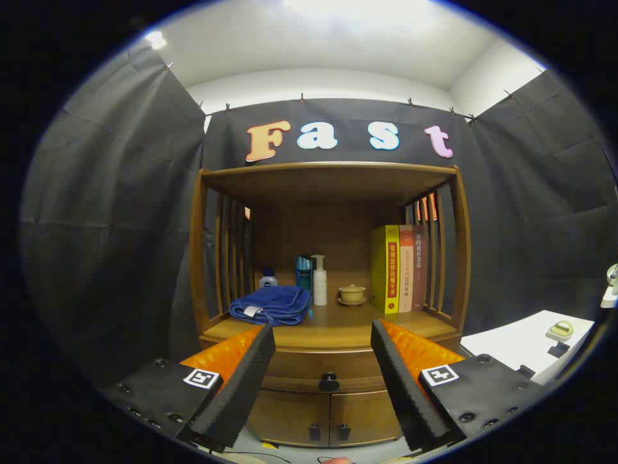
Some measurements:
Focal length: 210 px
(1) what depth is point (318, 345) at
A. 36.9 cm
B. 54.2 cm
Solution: A. 36.9 cm
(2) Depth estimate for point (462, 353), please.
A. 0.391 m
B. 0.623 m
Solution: A. 0.391 m
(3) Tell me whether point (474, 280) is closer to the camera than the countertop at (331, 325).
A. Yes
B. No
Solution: B. No
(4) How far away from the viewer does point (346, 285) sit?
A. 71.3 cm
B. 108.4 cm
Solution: A. 71.3 cm
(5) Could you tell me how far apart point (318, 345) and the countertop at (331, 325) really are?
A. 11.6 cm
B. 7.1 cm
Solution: A. 11.6 cm
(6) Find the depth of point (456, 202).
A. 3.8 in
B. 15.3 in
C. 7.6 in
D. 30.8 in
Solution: B. 15.3 in
